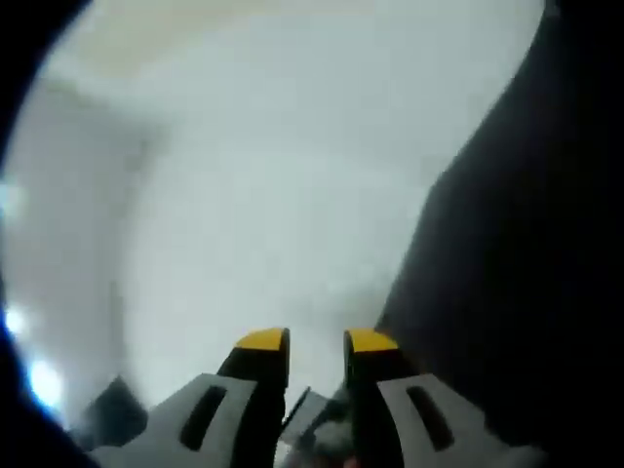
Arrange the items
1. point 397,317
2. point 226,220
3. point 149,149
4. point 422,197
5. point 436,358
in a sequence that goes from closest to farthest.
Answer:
point 436,358, point 397,317, point 422,197, point 226,220, point 149,149

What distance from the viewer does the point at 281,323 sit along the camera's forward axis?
2.106 feet

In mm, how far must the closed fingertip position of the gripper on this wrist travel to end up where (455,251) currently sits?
169

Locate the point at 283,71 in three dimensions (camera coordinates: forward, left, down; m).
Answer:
(0.292, 0.057, -0.304)

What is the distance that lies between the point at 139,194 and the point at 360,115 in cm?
131.0

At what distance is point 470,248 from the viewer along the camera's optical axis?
15.9cm

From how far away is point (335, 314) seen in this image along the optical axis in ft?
1.961

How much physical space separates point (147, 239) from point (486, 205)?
4.299ft

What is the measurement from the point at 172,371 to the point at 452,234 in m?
1.432

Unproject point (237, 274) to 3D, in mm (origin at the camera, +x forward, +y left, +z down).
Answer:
(693, 274, 141)

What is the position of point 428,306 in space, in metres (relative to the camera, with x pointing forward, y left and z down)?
(0.210, -0.138, 0.086)

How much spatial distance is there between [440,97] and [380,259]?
0.451 meters

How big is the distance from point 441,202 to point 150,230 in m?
1.251

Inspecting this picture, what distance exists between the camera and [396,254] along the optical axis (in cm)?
56.0

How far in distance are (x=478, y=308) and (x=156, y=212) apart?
4.024 ft

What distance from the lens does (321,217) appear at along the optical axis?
0.625 m

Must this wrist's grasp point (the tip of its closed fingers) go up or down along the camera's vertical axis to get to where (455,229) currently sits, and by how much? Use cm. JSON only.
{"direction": "up", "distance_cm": 6.2}

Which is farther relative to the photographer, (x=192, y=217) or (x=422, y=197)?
(x=192, y=217)

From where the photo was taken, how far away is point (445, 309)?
16.3cm

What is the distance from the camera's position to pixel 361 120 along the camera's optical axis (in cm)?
37.9

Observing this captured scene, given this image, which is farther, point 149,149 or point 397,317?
point 149,149

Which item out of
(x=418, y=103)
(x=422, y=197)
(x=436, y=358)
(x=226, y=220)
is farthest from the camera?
(x=226, y=220)

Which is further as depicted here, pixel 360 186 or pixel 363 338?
pixel 360 186

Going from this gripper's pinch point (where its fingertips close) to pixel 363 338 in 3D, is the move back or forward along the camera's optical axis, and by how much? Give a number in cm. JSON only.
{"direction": "back", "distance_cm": 3.4}

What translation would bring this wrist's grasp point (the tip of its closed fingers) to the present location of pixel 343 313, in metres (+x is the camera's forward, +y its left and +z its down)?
(0.464, -0.079, 0.184)

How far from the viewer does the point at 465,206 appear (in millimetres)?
204

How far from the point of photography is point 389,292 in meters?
0.560
